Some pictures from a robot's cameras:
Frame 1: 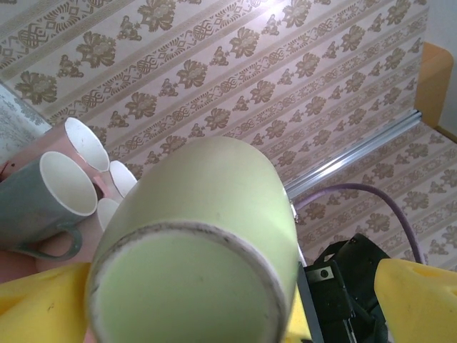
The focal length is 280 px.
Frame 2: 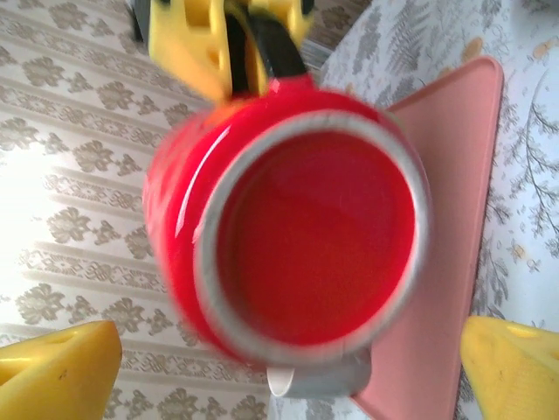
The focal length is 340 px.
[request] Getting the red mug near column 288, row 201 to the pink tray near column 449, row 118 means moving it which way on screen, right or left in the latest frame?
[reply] Right
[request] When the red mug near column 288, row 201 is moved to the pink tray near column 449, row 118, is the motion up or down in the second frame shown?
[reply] Up
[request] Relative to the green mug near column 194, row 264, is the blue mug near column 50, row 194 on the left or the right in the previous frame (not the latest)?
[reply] Left
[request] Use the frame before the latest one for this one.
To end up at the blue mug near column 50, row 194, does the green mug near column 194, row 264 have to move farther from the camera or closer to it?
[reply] Farther
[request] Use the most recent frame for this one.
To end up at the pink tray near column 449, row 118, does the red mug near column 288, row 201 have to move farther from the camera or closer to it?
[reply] Farther
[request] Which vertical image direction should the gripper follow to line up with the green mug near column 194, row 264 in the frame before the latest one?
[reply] Up
